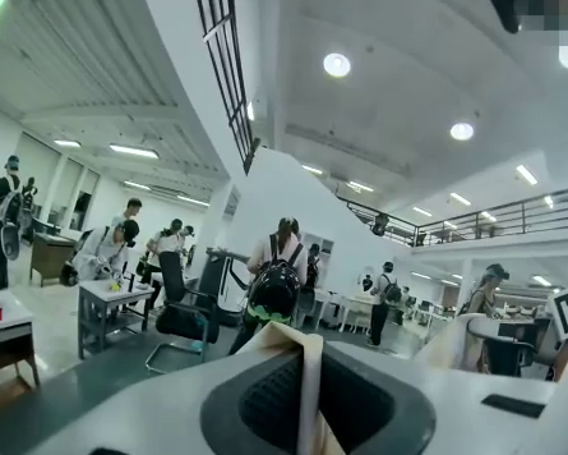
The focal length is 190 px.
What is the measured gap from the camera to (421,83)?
3.349 metres

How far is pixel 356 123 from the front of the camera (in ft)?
18.122

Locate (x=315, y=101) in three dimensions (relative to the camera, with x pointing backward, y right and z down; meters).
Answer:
(-5.298, 0.868, -3.803)

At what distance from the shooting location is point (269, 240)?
1486mm

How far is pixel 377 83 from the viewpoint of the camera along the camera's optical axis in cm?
395.7

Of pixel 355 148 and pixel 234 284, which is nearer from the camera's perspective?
pixel 234 284

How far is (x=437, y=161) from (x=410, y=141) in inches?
52.60

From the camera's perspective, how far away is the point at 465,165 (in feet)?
13.850

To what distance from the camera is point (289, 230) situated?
1532mm

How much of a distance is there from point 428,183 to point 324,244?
199.13 inches

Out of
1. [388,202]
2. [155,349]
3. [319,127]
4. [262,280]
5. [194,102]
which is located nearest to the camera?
[262,280]

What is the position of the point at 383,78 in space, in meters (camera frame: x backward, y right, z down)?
(-3.737, 2.259, -3.678)

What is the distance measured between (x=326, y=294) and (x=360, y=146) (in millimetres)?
5458

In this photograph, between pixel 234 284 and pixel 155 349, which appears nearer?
pixel 155 349

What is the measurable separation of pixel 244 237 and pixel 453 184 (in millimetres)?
6300

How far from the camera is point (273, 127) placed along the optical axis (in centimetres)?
547.0

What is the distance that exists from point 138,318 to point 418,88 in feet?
21.932

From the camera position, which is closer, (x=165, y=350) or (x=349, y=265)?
(x=165, y=350)

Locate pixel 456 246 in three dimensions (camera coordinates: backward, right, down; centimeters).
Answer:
(-393.7, 453.5, 38.4)

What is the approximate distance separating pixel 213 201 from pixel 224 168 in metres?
0.671

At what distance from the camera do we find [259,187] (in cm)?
429.1

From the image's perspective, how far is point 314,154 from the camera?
25.489 feet

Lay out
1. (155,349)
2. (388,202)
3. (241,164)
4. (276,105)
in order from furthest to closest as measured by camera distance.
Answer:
(388,202)
(276,105)
(241,164)
(155,349)
